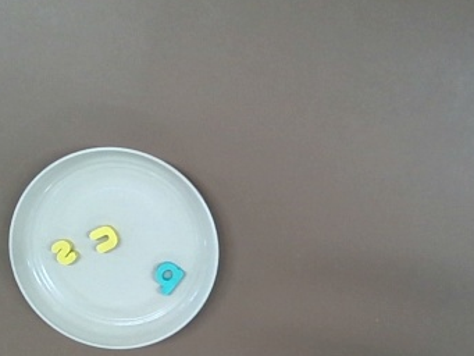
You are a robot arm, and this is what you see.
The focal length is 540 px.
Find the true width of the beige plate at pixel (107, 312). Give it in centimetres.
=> My estimate is 20.1 cm.
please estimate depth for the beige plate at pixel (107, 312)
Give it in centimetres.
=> Somewhere near 54.9 cm.
